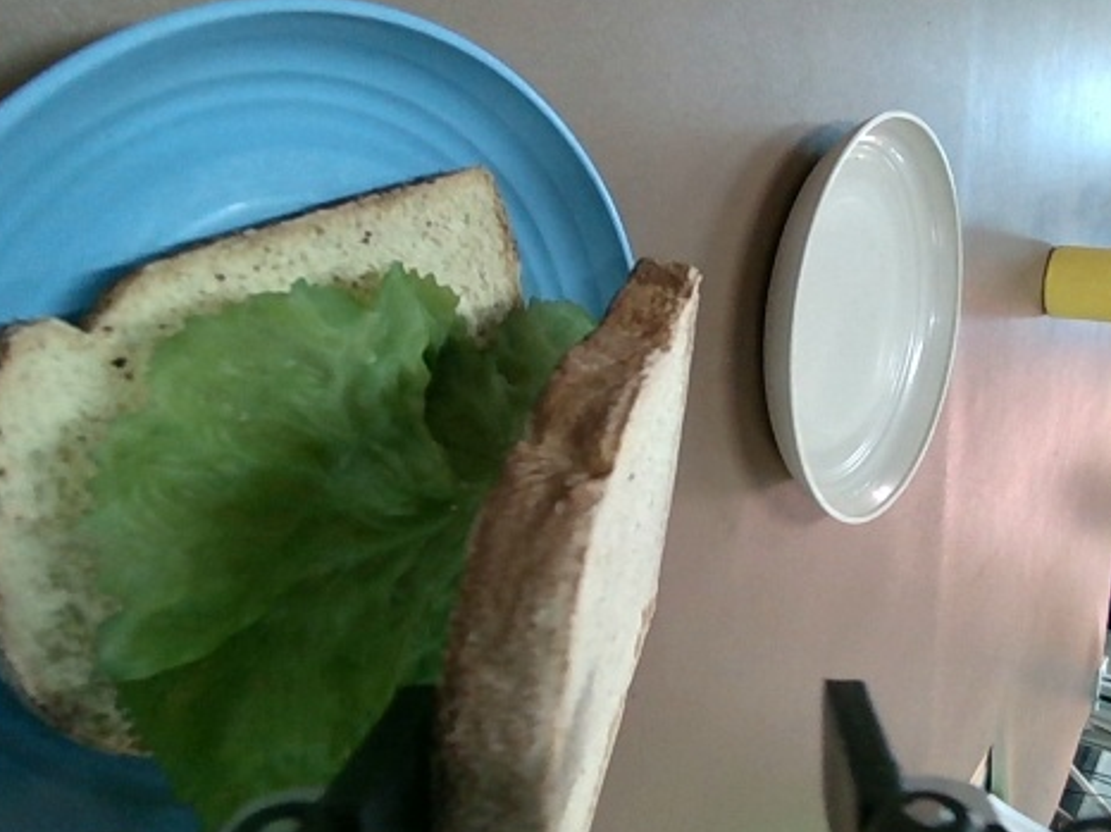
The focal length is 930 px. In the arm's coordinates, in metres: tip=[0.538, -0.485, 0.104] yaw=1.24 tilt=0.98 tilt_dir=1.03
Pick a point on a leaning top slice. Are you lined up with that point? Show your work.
Leaning top slice: at (551, 628)
Spot straight below the gripper: (410, 626)
Offset right in the picture: about -0.031 m, ignoring height (the point only appears right of the landing spot because of the viewpoint)
Offset up in the picture: about 0.038 m
Picture right, in the arm's axes = (cos(yaw), sin(yaw)) = (cos(1.24), sin(1.24)) = (0.325, 0.946)
Picture up, in the arm's axes = (-sin(yaw), cos(yaw)) = (-0.946, 0.325)
Move = offset right * picture right + offset up * picture up = -0.031 * (0.325, 0.946) + 0.038 * (-0.946, 0.325) = (-0.046, -0.017) m
Goal = tip + move = (0.538, -0.485) + (-0.046, -0.017) = (0.492, -0.502) m
Length of the move = sqrt((-0.046)^2 + (-0.017)^2) = 0.049 m
Lined up (within 0.02 m)? 0.049 >= 0.02, so no
